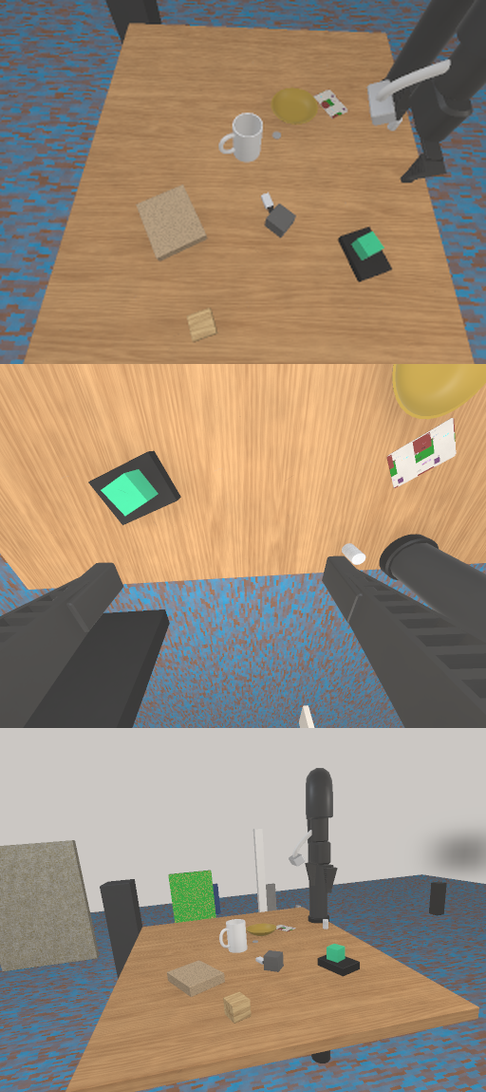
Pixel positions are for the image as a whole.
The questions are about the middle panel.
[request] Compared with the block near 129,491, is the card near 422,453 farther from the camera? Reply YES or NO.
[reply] YES
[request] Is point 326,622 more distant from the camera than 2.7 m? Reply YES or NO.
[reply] NO
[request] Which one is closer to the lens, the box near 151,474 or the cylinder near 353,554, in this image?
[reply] The box sits closer.
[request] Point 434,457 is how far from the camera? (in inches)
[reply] Maybe 10.5 in.
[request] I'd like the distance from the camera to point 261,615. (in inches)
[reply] About 55.8 in.
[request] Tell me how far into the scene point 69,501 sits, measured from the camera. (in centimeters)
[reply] Depth: 27.8 cm.
